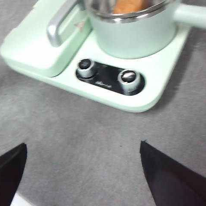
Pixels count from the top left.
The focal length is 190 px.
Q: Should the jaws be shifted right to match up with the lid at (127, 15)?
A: Yes
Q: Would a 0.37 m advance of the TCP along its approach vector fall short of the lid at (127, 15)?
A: No
